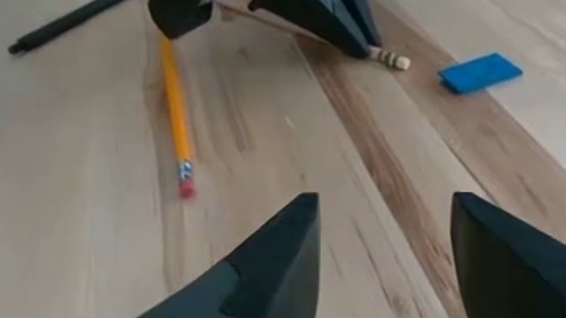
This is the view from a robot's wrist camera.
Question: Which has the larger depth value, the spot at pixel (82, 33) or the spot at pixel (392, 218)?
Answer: The spot at pixel (82, 33)

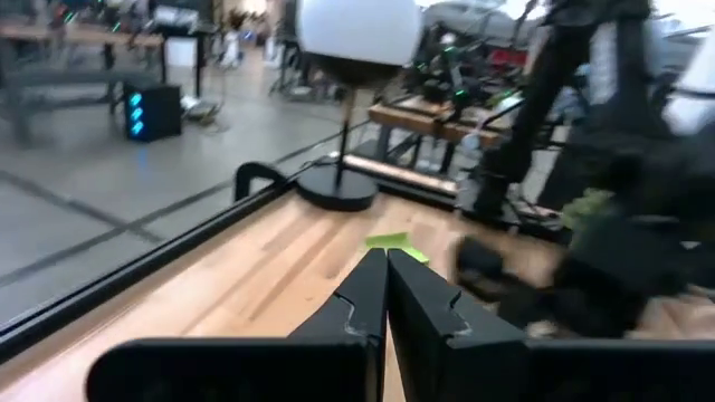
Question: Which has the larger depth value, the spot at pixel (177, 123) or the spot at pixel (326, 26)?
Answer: The spot at pixel (177, 123)

